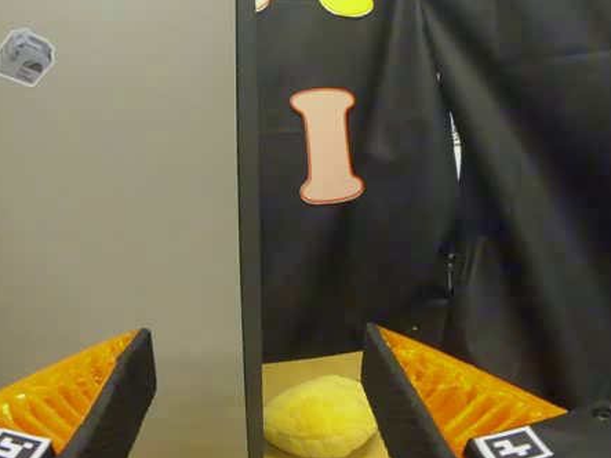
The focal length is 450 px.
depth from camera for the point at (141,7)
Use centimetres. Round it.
26
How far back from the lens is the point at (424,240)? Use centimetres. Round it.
114
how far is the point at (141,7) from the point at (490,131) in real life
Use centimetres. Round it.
86
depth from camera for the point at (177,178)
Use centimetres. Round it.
30
